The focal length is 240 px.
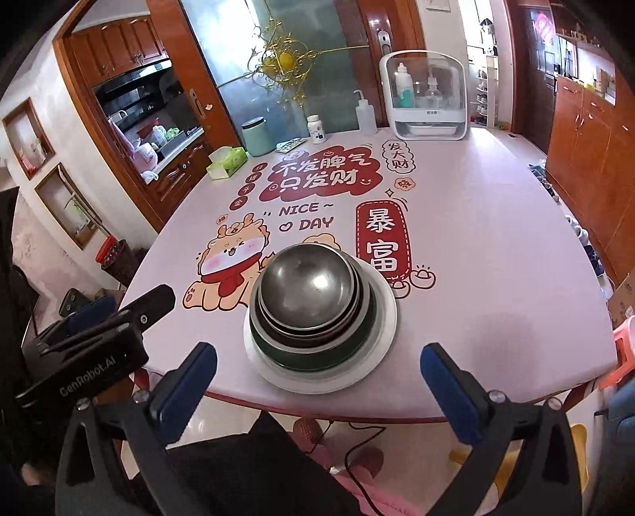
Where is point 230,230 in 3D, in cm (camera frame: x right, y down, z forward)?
(-21.6, -10.5, 56.0)

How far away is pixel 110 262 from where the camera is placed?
110.3cm

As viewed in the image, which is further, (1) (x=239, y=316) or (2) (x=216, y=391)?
(1) (x=239, y=316)

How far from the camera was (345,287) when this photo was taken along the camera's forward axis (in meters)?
0.273

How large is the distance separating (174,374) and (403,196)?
513mm

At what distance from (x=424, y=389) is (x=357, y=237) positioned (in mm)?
285

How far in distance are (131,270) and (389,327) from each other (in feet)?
5.378

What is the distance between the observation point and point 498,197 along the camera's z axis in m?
0.416

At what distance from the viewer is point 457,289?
0.326 meters

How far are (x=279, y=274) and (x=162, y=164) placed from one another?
66.38 inches

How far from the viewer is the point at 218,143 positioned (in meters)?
0.904

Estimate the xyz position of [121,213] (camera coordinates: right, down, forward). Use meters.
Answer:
(-1.381, -0.421, 1.246)

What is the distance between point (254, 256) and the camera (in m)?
0.477

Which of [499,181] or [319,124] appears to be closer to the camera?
[499,181]

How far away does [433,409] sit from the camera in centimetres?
23.7

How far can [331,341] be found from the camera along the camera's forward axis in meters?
0.260

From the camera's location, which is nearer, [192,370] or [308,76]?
[192,370]
